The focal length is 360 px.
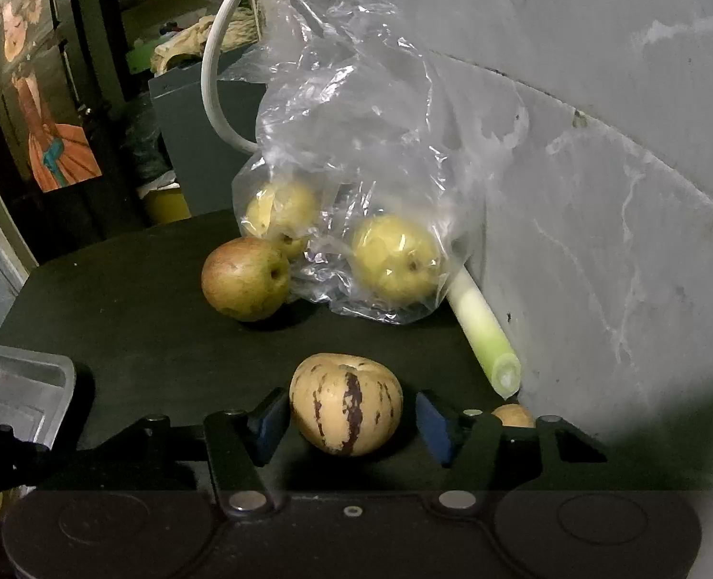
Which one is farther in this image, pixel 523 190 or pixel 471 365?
pixel 471 365

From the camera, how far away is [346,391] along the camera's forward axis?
5.06 inches

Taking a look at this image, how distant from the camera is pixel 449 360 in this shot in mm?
195

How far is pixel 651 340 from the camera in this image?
0.078 metres

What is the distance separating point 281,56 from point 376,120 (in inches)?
5.03

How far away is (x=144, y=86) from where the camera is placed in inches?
50.91

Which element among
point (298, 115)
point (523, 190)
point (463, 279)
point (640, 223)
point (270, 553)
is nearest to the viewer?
point (270, 553)

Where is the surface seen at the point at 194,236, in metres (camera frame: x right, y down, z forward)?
(-0.151, -0.051, 0.311)

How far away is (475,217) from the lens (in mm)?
187

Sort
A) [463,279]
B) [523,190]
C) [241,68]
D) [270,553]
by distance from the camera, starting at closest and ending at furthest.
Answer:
[270,553], [523,190], [463,279], [241,68]

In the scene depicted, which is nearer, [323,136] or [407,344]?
[323,136]

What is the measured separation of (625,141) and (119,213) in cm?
171.5

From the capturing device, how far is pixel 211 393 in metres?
0.191

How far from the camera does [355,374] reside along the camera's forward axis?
5.17 inches

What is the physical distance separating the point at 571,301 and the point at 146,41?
1.946 meters

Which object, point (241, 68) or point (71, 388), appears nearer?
point (71, 388)

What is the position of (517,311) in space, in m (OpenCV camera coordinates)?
(0.081, 0.010, 0.168)

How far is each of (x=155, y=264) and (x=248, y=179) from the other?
123 millimetres

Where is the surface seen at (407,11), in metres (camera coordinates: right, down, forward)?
(0.035, -0.193, 0.190)

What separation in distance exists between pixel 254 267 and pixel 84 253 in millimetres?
288

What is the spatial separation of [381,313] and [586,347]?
124 mm

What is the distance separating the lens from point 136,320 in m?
0.240

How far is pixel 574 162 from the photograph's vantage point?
0.337 ft
